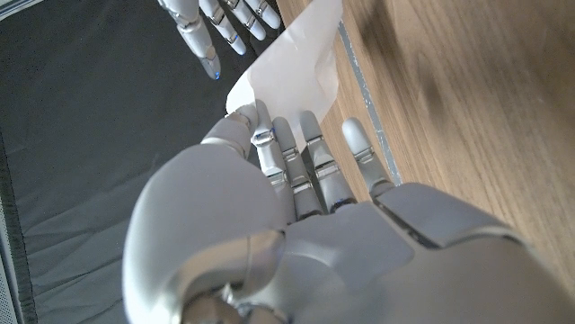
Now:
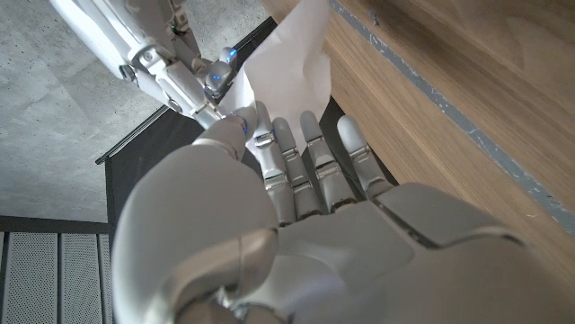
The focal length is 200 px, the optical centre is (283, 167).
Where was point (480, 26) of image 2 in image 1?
[405, 48]
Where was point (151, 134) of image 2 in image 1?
[50, 13]
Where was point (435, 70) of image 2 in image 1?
[370, 68]
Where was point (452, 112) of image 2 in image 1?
[372, 109]
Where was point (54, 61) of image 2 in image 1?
out of view
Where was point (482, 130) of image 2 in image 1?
[385, 133]
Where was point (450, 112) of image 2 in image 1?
[371, 108]
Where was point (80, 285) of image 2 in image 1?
out of view
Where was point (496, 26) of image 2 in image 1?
[413, 55]
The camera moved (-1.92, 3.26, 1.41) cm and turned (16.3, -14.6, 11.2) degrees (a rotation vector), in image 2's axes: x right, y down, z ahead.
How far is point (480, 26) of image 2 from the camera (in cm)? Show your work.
Same point in image 1: (405, 48)
Lens distortion: small, but non-square pixels can throw off triangulation
Estimated depth ≈ 16.8 cm
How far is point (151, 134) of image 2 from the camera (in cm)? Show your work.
Same point in image 1: (50, 13)
Lens distortion: small, but non-square pixels can throw off triangulation
Estimated depth ≈ 81.5 cm
